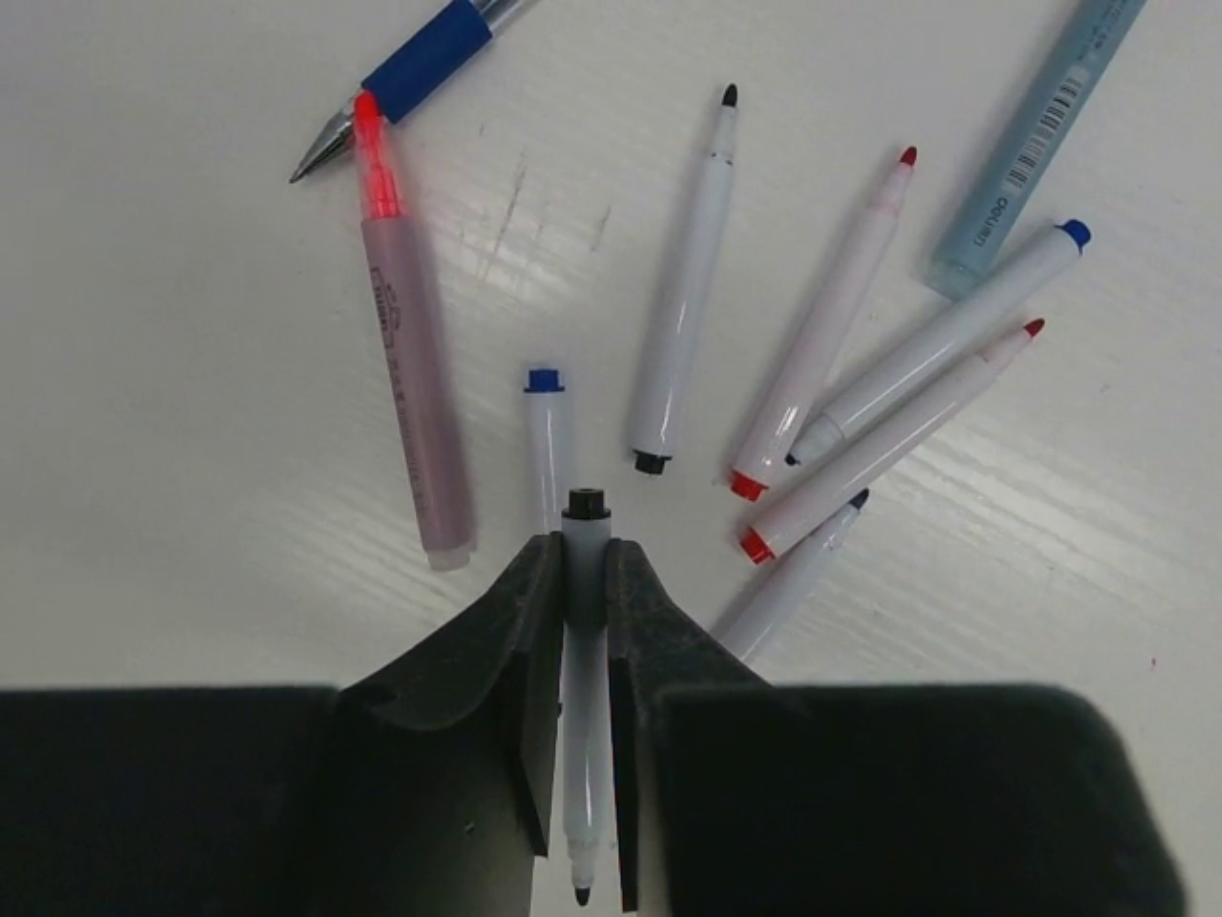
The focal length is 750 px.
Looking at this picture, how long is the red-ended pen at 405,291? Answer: 10.7 centimeters.
